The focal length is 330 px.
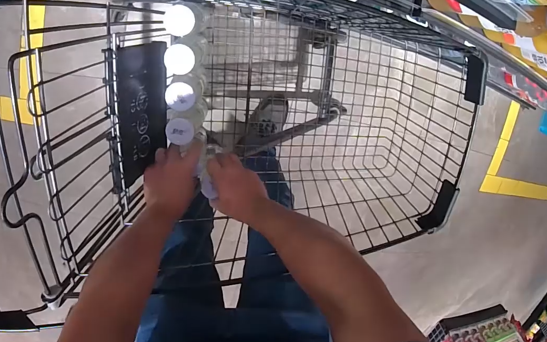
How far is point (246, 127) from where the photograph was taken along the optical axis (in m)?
1.244

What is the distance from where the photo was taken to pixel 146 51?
0.480m

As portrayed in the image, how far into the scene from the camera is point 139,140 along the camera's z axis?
487 mm

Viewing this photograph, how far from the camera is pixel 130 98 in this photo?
0.437m

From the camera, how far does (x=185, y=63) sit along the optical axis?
47.6cm

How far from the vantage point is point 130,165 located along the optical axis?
18.76 inches

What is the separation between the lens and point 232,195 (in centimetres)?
52.6

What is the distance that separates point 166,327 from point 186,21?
48.7 cm

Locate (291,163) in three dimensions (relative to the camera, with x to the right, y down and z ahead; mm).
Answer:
(73, -30, 1331)

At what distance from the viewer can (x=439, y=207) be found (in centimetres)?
54.9

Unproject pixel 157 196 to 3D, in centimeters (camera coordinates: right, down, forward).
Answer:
(-18.0, 4.2, 48.5)

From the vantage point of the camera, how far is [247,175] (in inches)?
21.94

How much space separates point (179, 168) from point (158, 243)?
0.443 ft

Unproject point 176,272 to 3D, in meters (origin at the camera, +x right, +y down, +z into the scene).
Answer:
(-0.212, 0.236, 0.696)
